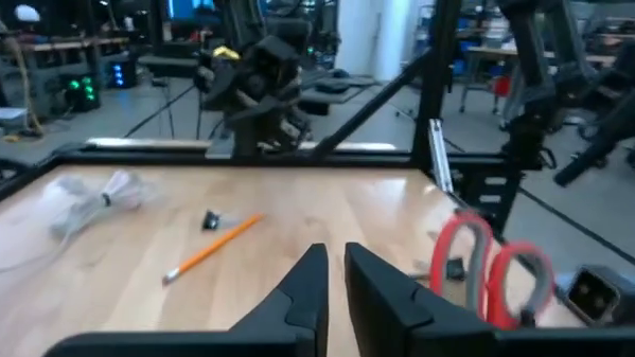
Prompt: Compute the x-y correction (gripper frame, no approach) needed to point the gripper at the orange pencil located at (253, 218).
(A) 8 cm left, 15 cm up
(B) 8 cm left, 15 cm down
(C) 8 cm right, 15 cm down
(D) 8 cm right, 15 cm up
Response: (B)

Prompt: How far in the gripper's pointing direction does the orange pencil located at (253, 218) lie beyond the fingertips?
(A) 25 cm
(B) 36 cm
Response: (B)

